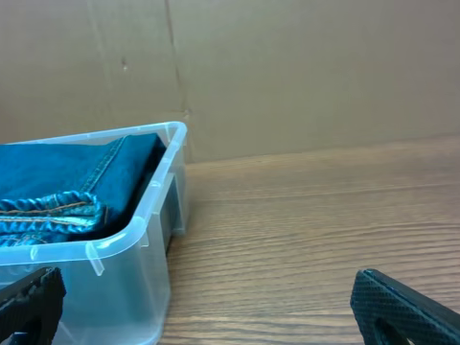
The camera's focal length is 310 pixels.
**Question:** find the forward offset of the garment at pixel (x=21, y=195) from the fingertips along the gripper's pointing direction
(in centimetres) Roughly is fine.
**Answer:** 18 cm.

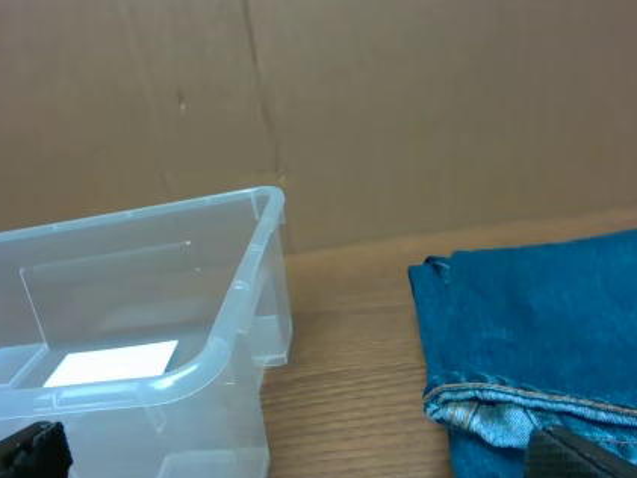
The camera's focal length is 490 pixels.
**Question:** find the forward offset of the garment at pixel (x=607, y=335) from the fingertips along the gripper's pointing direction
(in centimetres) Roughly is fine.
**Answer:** 20 cm.

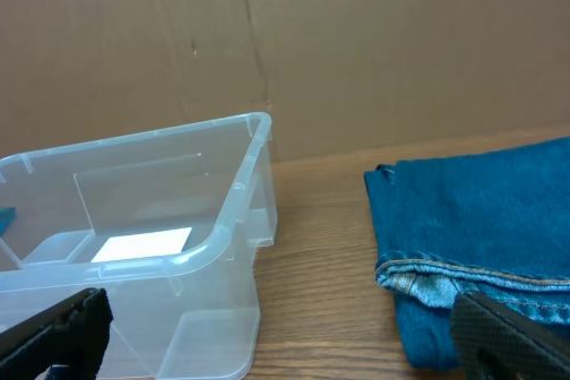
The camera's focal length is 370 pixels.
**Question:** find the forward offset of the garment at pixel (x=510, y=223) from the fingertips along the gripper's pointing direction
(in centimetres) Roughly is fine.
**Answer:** 20 cm.

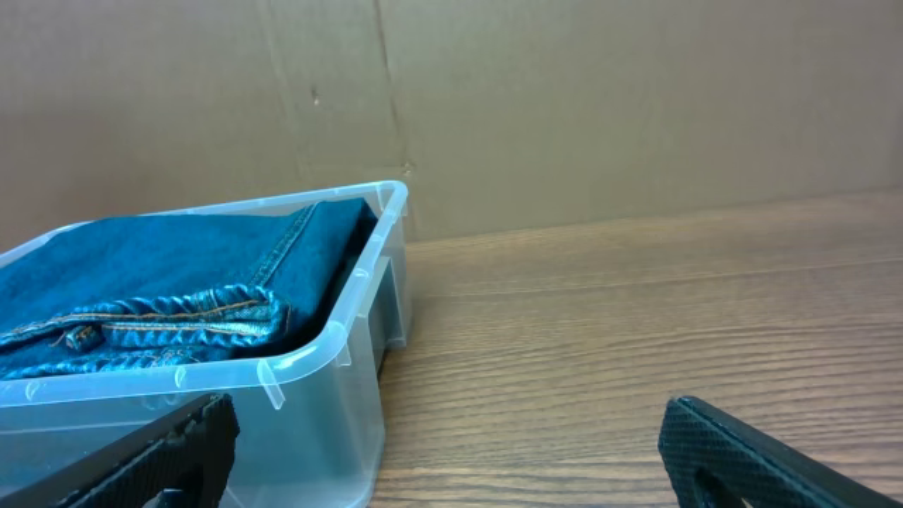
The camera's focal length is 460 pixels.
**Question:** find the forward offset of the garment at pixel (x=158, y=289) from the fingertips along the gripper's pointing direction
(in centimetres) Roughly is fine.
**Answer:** 18 cm.

